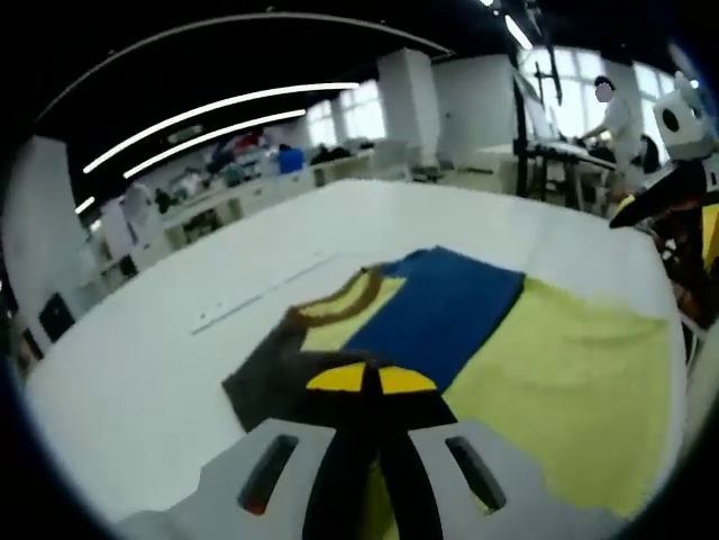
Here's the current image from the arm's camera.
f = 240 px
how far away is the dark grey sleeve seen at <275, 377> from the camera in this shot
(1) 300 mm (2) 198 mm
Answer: 2
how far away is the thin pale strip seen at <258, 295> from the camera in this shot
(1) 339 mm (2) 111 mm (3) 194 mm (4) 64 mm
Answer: 1
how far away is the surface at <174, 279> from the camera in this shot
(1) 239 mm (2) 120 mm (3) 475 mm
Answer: 3
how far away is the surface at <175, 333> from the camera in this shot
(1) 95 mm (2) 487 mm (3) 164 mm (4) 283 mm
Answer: 4
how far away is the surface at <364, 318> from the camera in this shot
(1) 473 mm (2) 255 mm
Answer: 2
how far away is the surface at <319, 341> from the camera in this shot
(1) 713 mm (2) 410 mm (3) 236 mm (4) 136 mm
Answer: 3
